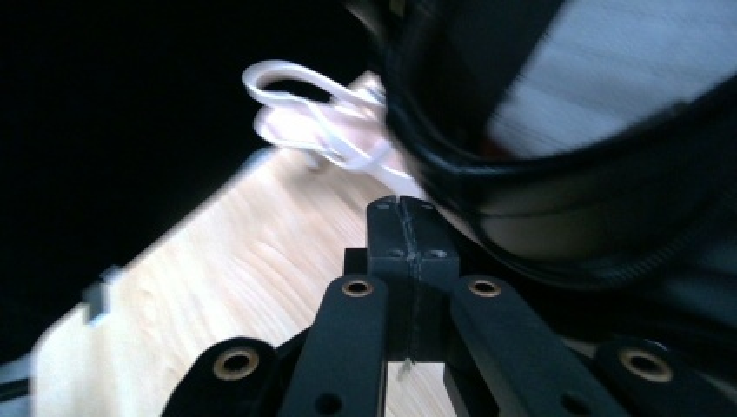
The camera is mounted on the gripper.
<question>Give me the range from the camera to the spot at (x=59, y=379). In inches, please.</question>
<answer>I'd say 13.2 inches.</answer>
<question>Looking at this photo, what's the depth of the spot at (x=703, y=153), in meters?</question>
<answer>Approximately 0.065 meters.</answer>
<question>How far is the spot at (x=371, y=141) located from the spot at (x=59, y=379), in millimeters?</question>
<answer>They're about 348 millimeters apart.</answer>
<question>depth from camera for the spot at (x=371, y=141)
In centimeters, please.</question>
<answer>Approximately 29.6 centimeters.</answer>
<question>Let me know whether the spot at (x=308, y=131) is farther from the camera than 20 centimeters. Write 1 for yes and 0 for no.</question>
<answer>1</answer>
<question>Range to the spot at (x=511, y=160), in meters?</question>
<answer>0.068 meters.</answer>
